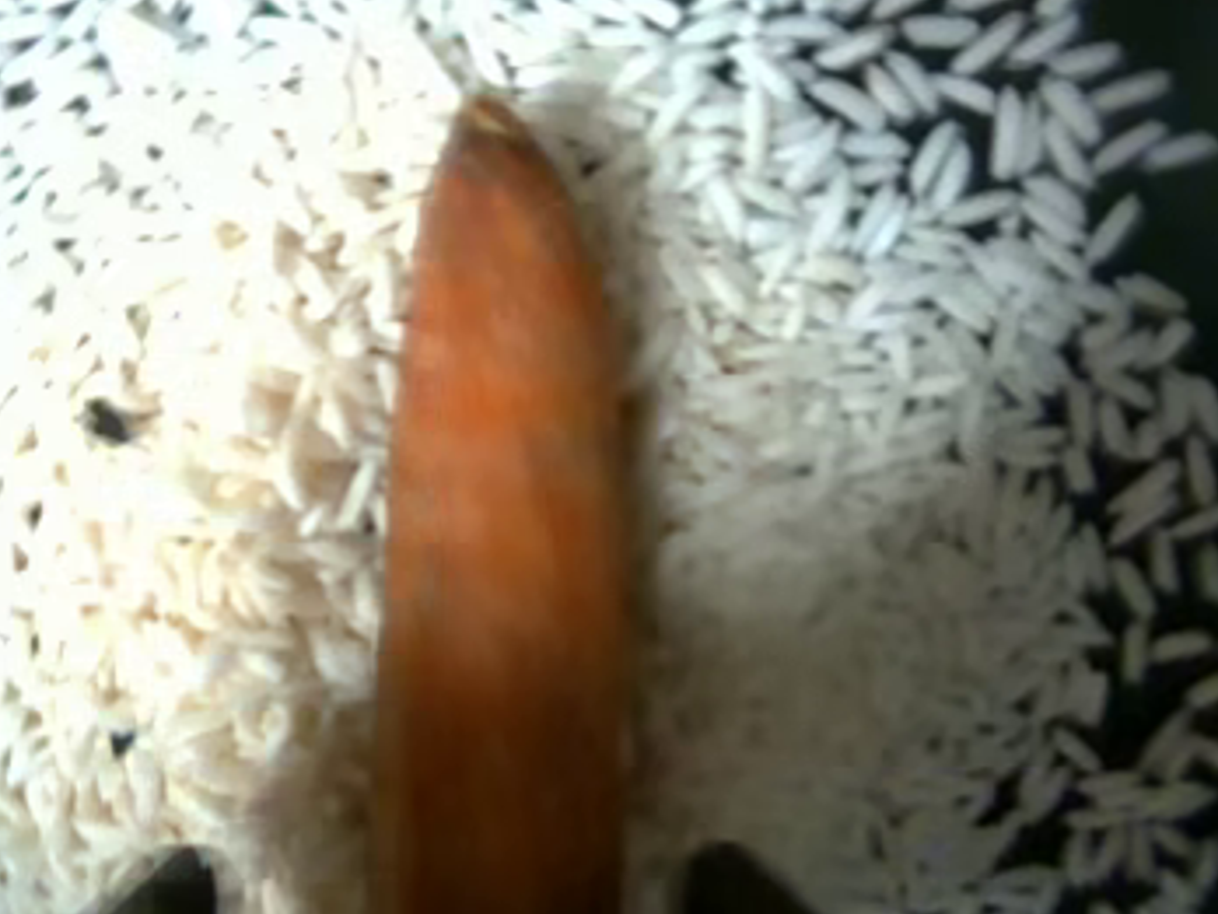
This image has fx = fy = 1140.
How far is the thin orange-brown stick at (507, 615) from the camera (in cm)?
9.0
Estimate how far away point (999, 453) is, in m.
0.102
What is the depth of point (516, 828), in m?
0.088
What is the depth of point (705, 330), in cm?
9.9
